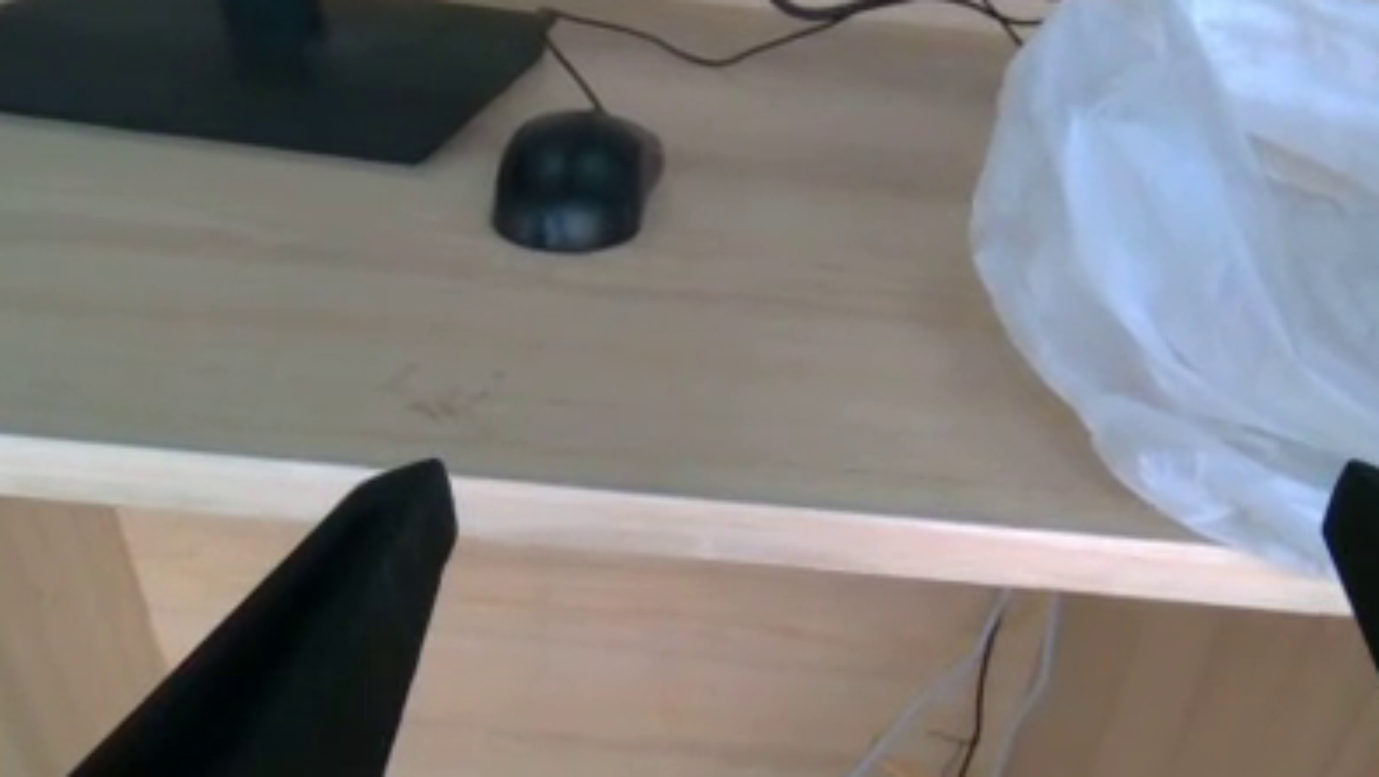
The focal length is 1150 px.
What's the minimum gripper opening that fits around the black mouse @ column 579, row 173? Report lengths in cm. 5.6 cm
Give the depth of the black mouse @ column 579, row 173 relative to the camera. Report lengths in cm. 39.7 cm
